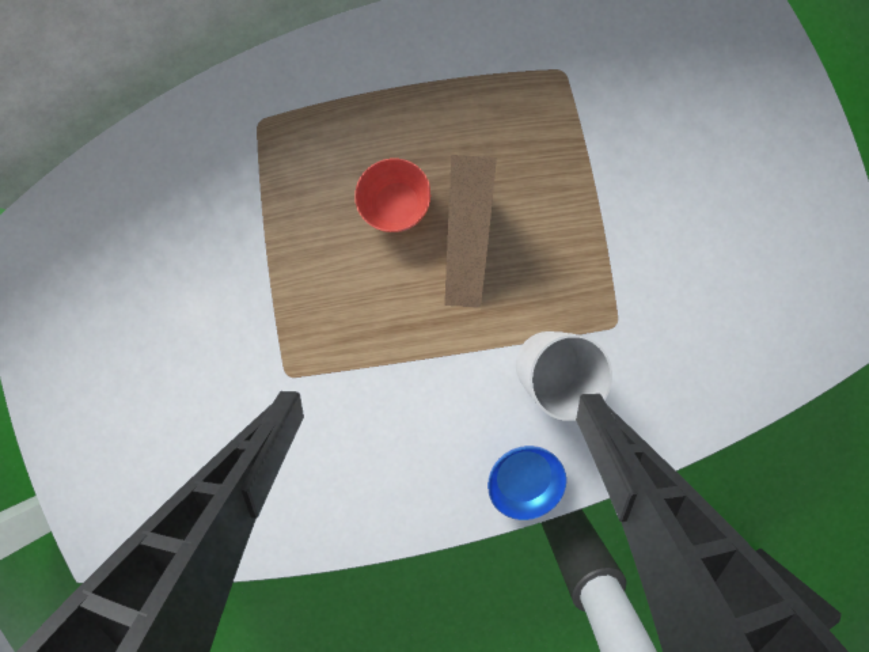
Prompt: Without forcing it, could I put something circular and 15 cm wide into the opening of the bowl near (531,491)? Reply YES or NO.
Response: NO

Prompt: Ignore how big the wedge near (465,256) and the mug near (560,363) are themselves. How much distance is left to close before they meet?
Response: 7 cm

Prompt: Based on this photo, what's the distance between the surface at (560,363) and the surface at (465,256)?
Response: 19 cm

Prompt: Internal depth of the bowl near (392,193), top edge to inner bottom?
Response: 5 cm

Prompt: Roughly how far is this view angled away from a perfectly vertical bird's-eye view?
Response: 3°

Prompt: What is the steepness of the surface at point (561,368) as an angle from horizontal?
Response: 0°

